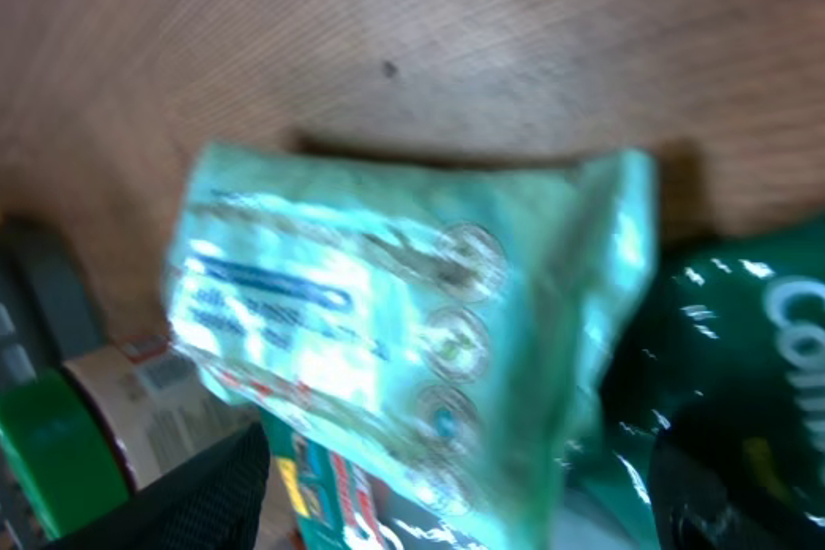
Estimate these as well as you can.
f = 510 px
- Camera's-eye view: which sideways move, left or right, would carry the gripper clear of the dark green glove package?
A. left B. right
- A.
- If this photo were flipped top to bottom, would the pale teal packet at (384,313) appear to the left or right of the dark green glove package?
A. left B. right
- A.
